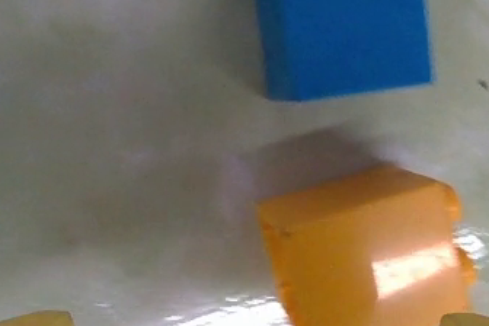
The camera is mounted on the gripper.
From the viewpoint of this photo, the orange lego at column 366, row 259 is 4.9 inches away.
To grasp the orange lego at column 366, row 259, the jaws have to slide right.
